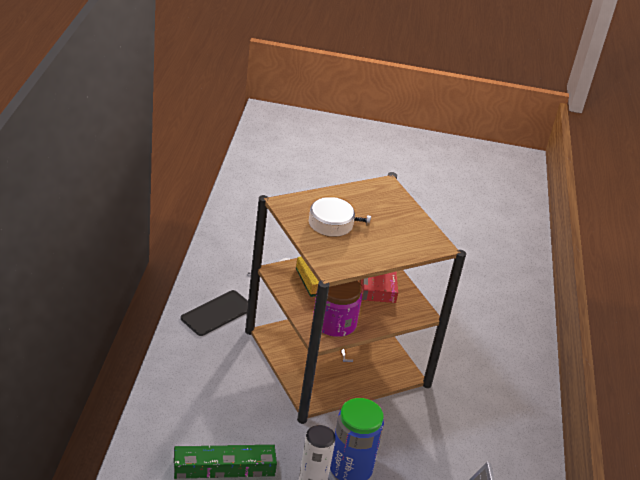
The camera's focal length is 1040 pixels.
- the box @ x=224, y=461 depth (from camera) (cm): 190
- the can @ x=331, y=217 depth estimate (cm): 194
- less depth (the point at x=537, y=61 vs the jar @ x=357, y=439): jar @ x=357, y=439
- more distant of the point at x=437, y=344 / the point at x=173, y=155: point at x=173, y=155
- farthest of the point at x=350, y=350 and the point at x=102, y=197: point at x=102, y=197
